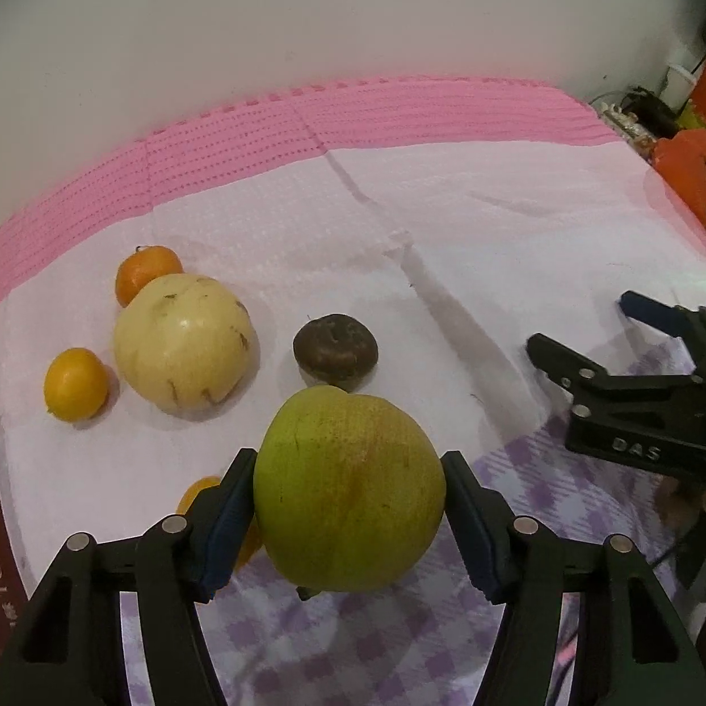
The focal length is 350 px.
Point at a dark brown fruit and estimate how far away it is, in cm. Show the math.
Pixel: (336, 349)
Edge pixels: (293, 343), (378, 358)
Size in pixels = sqrt((378 - 293)**2 + (358 - 343)**2) = 86 px
Actual size ~ 3.7 cm
Distance = focal length * actual size / size in pixels = 350 * 3.7 / 86 = 15.1 cm
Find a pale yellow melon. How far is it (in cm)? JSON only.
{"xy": [184, 347], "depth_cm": 12.3}
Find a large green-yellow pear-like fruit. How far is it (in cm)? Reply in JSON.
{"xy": [351, 491], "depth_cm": 8.4}
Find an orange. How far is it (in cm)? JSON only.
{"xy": [147, 273], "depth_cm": 14.9}
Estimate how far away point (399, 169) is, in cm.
23.1
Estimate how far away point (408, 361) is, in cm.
16.8
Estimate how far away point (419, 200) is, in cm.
21.5
